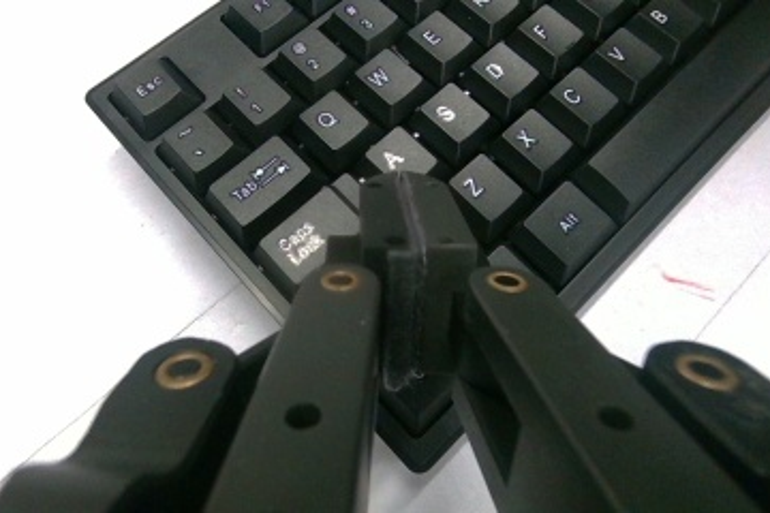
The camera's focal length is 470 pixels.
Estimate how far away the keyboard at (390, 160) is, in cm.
12.1
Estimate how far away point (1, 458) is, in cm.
10.9
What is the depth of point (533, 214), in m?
0.109
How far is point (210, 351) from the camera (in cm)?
6.6
